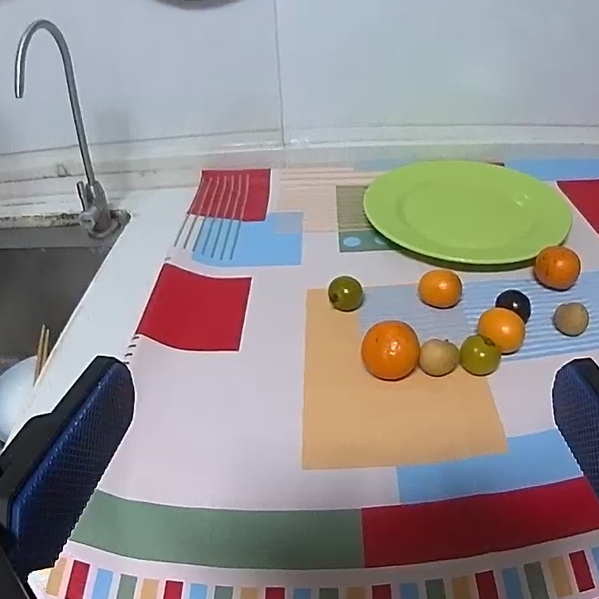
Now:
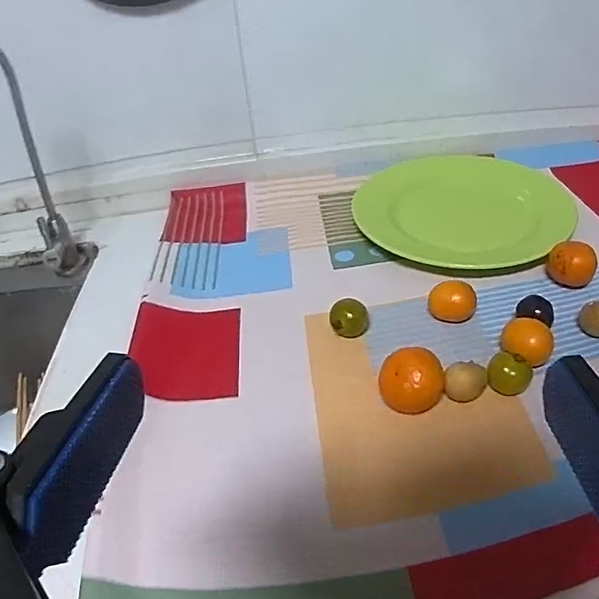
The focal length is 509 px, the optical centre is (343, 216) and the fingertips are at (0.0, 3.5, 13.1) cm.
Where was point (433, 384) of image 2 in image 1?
[408, 355]
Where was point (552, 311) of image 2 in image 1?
[529, 307]
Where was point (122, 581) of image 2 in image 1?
[108, 492]
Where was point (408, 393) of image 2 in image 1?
[385, 360]
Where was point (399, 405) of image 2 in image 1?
[376, 371]
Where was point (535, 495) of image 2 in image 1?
[486, 463]
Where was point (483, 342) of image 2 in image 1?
[463, 327]
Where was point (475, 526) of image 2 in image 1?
[427, 482]
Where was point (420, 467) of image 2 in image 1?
[387, 425]
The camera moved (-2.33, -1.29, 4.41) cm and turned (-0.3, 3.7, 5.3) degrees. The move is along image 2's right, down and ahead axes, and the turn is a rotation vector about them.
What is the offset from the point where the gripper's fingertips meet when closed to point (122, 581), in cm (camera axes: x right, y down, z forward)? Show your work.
In image 1: (108, 492)
Lens distortion: too large to triangulate
Depth by eye ≈ 19.5 cm
Right of the camera ≈ -11.5 cm
Down from the camera ≈ 18.9 cm
From the fingertips = (right, down, depth) - fingertips = (-11.5, 18.9, 19.5) - (0.0, 3.5, 13.1) = (-11.5, 15.4, 6.4) cm
Between the fingers? no
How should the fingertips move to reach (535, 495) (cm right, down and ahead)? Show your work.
In image 1: (486, 463)
Lens distortion: too large to triangulate
Depth by eye ≈ 23.3 cm
Right of the camera ≈ 10.5 cm
Down from the camera ≈ 15.2 cm
From the fingertips = (right, down, depth) - fingertips = (10.5, 15.2, 23.3) - (0.0, 3.5, 13.1) = (10.5, 11.7, 10.2) cm
Between the fingers? no
